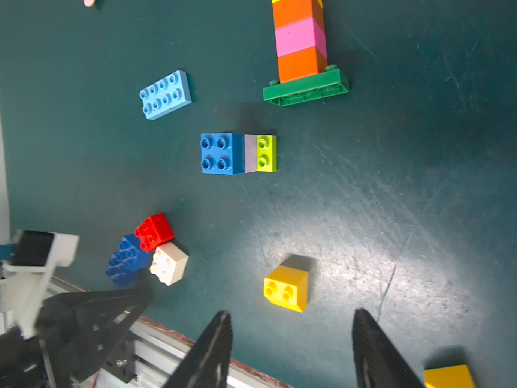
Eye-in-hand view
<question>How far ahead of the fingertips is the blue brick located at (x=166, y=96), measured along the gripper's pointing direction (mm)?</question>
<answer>223</answer>
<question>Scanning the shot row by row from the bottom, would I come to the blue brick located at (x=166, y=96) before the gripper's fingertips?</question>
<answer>no</answer>
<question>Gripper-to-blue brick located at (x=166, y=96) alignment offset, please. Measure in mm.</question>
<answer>132 left; 45 up</answer>
